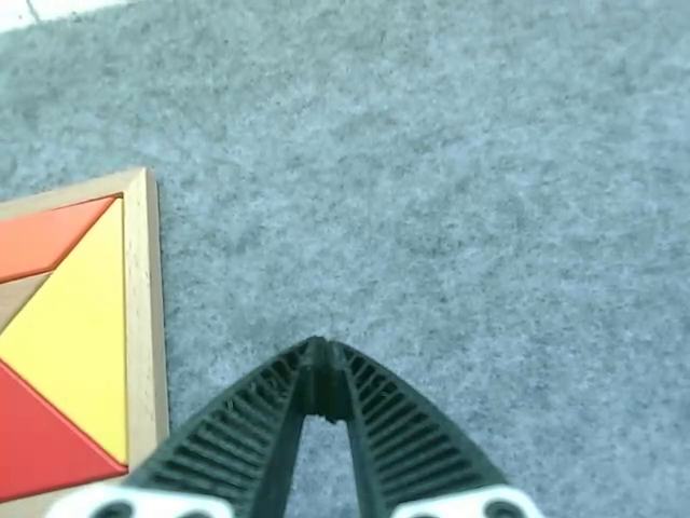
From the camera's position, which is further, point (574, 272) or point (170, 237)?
point (170, 237)

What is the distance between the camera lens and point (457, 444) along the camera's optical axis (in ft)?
0.291

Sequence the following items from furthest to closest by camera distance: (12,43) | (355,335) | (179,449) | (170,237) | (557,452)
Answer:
(12,43) → (170,237) → (355,335) → (557,452) → (179,449)

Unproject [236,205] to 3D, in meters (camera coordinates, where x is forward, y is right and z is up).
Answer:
(0.183, -0.046, 0.020)

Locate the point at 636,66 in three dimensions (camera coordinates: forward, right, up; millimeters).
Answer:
(180, 103, 72)

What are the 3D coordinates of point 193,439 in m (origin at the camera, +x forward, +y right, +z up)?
(0.091, -0.030, -0.033)

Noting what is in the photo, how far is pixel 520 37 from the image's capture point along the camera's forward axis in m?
0.194

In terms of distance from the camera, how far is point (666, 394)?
0.458ft

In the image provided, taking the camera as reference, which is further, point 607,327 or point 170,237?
point 170,237

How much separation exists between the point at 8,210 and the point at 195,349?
9.7cm

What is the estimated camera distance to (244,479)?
8.3 centimetres

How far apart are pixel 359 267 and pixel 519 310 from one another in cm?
5.4

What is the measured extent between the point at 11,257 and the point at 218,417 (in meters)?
0.132

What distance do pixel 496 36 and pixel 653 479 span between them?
0.164 m

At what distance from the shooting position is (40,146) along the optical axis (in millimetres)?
209

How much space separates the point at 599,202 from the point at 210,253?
0.136 m

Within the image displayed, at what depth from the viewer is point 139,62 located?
0.719 feet

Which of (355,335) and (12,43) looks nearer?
(355,335)

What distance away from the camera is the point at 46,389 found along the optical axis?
15.7cm

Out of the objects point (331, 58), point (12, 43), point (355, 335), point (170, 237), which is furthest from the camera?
point (12, 43)

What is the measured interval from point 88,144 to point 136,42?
5.6 centimetres

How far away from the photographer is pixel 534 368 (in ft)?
0.484

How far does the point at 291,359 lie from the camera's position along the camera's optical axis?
0.389 ft
